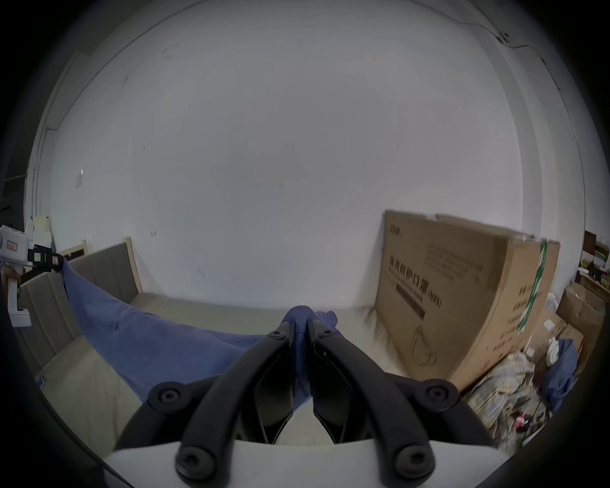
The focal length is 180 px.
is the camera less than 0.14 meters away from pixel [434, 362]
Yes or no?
no
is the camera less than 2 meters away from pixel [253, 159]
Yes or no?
yes
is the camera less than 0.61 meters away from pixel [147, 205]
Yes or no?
no
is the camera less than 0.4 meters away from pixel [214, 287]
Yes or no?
no
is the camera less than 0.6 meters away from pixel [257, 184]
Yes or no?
no
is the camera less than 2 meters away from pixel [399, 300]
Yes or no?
yes
